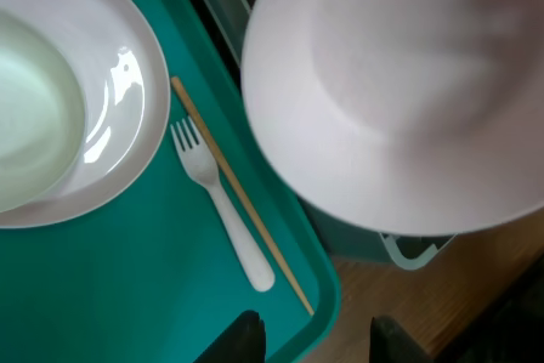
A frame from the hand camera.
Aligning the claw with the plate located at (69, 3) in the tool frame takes 6.8 inches left and 2.7 inches up.
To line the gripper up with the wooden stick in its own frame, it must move 0.4 inches up.
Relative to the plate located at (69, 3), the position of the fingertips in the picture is lower.
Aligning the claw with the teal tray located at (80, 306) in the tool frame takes 6.7 inches left and 5.0 inches down.
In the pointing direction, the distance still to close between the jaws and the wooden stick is 9.6 inches.
